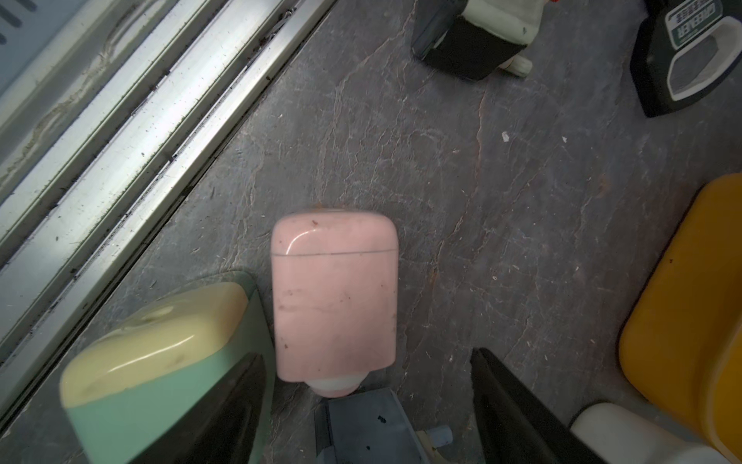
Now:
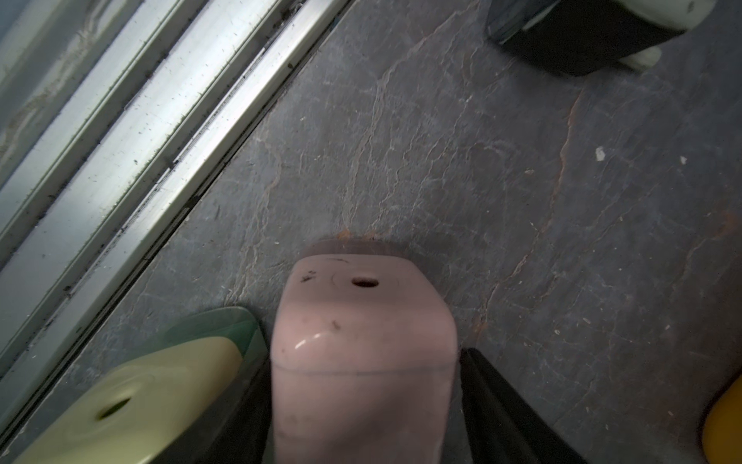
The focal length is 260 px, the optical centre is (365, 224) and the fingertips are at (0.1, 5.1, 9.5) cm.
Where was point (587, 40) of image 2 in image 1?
[474, 53]
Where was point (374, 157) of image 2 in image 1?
[337, 144]
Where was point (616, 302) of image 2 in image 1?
[535, 251]
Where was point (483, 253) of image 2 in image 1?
[429, 216]
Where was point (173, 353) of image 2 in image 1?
[192, 293]
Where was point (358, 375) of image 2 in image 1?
[332, 255]
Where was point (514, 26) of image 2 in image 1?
[428, 47]
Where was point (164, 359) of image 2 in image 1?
[186, 296]
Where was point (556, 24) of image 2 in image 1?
[452, 44]
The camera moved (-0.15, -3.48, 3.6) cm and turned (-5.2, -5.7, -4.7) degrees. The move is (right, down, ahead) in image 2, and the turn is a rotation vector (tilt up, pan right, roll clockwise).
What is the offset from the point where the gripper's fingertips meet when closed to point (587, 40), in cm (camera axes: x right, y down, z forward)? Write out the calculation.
Match in image 1: (474, 53)
Lens distortion: small
With the camera's turn undone = (474, 53) rotated by (5.2, 5.7, 4.7) degrees = (532, 18)
Shift in x = 532 - 587 = -55 px
Pixels from centre = 532 - 365 = 167 px
Depth = (focal length * move right - pixels from centre * move ahead) / shift = (260 * (-0.15) - 167 * 3.6) / (-55) = (-39 - 601.2) / (-55) = -640.2 / (-55) = 11.6 cm
Right of the camera: about 10.0 cm
Down from the camera: about -7.7 cm
Offset = (right, down, depth) - fingertips = (10.0, -7.7, 11.6) - (0.1, 5.1, 9.5) = (9.9, -12.8, 2.1) cm
Would the fingertips close on that exact spot? no
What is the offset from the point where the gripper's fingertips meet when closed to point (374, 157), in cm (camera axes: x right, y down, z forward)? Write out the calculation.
Match in image 1: (337, 144)
Lens distortion: small
With the camera's turn undone = (337, 144) rotated by (5.2, 5.7, 4.7) degrees = (370, 117)
Shift in y = 117 - 157 = -40 px
Pixels from centre = 117 - 224 = -107 px
Depth = (focal length * move down - pixels from centre * move ahead) / shift = (260 * (-3.48) - (-107) * 3.6) / (-40) = (-904.8 - (-385.2)) / (-40) = -519.6 / (-40) = 13.0 cm
Right of the camera: about 0.4 cm
Down from the camera: about -3.1 cm
Offset = (right, down, depth) - fingertips = (0.4, -3.1, 13.0) - (0.1, 5.1, 9.5) = (0.3, -8.2, 3.5) cm
Would the fingertips close on that exact spot? no
